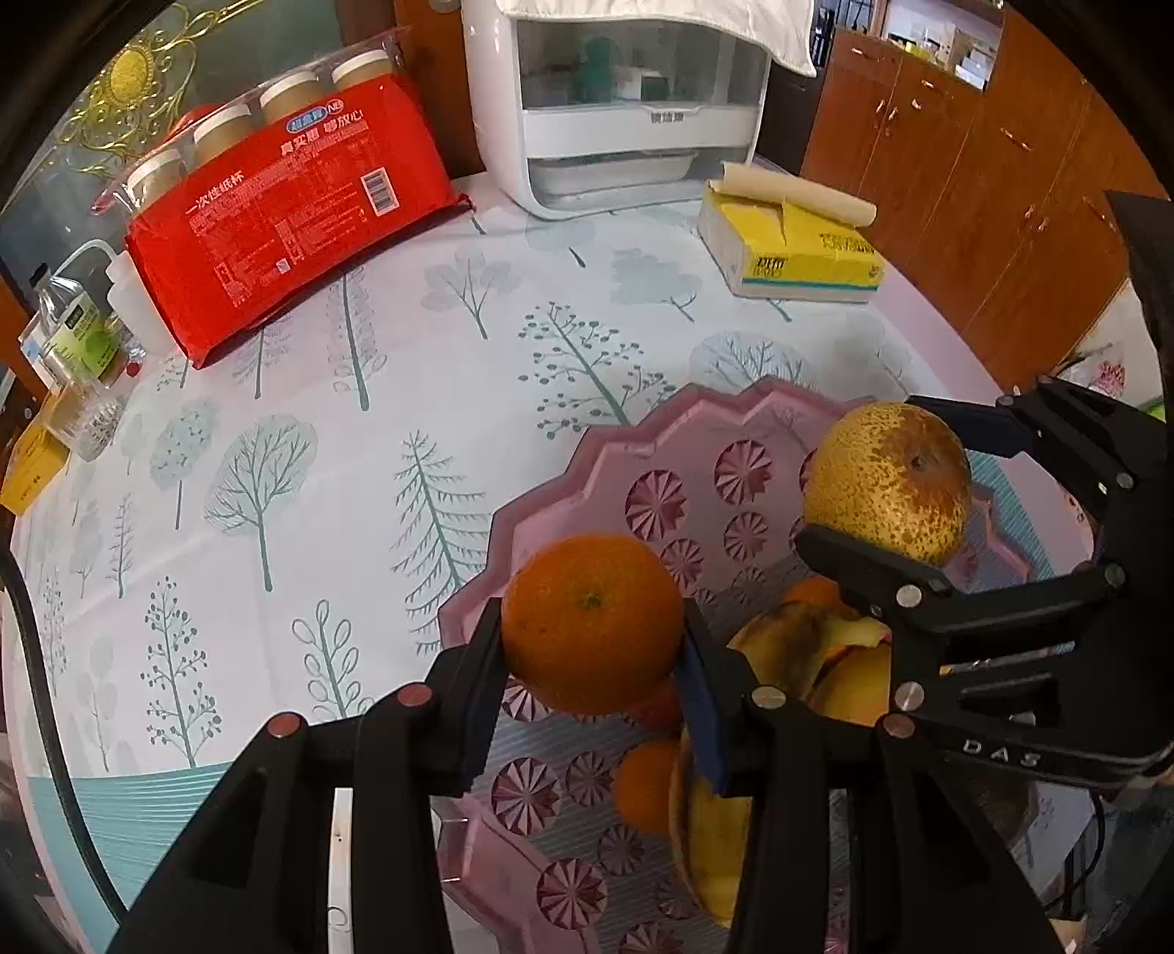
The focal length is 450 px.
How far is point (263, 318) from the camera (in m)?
0.291
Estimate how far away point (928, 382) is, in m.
0.274
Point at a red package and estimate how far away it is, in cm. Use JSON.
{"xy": [348, 170], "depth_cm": 25.8}
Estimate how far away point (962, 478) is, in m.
0.110
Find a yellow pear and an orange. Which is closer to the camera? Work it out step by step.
Yellow pear: pixel (890, 472), depth ~ 11.3 cm
Orange: pixel (593, 617), depth ~ 9.3 cm
Comparison: 9.3 < 11.3
Closer: orange
